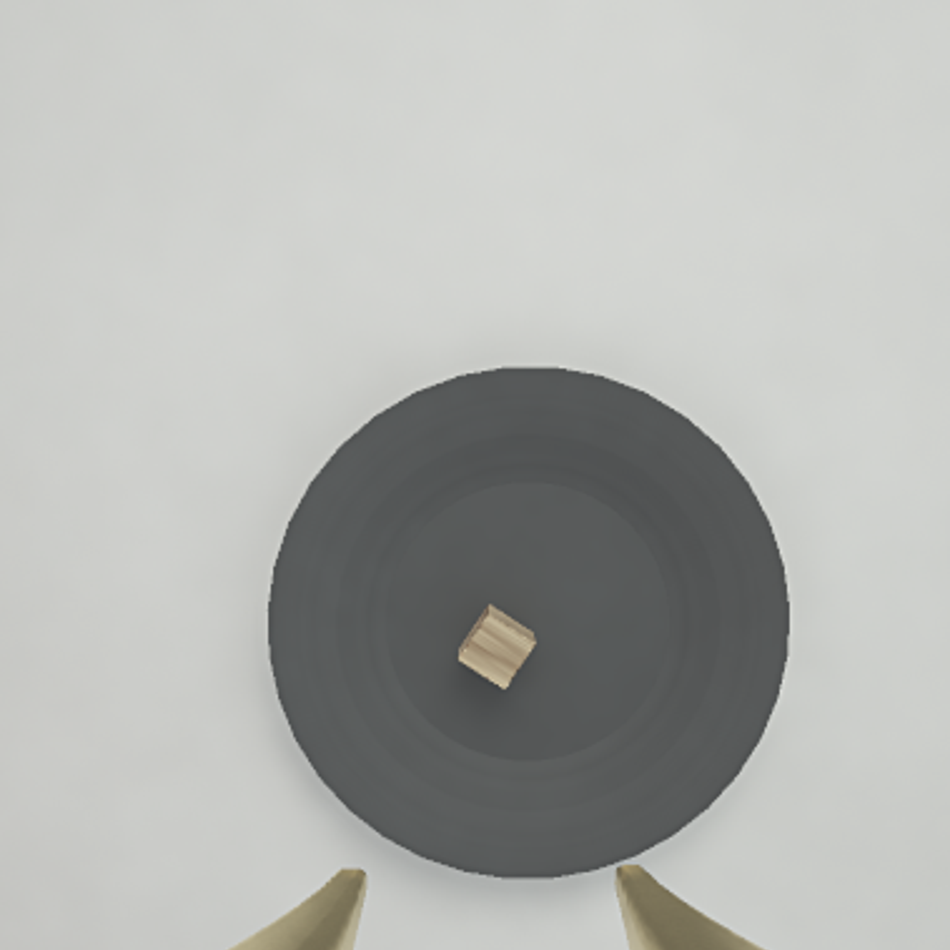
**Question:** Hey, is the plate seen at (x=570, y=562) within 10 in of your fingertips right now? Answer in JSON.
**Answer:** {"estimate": true}

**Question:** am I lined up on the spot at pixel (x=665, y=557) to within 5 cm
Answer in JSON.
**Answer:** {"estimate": false}

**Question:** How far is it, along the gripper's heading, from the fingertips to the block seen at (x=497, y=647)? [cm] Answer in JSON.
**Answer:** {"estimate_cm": 16.5}

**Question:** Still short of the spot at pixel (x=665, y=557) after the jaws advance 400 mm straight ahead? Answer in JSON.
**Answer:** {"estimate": false}

